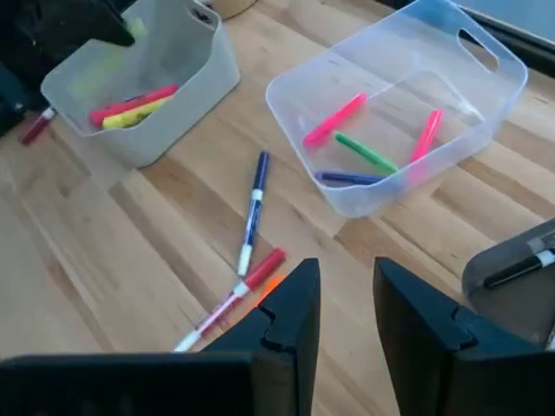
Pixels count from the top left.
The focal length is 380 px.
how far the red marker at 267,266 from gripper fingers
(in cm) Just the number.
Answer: 25.5
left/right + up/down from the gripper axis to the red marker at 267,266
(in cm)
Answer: left by 5.4 / down by 12.1
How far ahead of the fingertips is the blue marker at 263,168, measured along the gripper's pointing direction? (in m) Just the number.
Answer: 0.295
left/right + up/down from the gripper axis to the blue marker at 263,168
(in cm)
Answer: left by 6.5 / down by 4.5
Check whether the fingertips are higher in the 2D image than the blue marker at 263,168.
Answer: no
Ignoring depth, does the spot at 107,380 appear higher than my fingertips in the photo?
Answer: no
